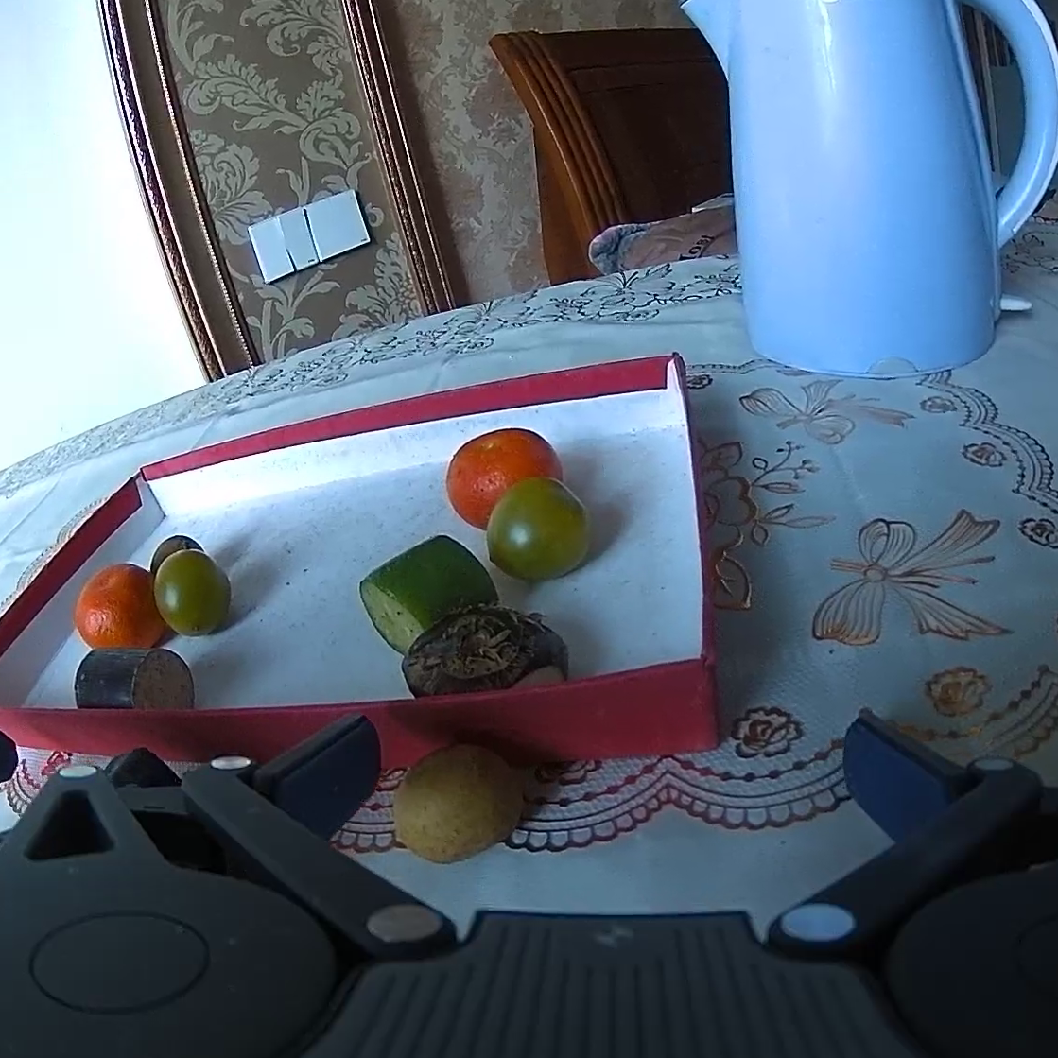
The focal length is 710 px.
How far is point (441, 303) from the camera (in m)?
1.081
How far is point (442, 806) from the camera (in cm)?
14.8
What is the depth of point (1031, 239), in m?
0.532
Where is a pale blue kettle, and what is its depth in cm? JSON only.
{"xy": [876, 226], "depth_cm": 30.3}
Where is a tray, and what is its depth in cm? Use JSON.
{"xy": [299, 511], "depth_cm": 32.8}
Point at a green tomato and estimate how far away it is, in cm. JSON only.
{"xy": [540, 529], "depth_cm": 22.7}
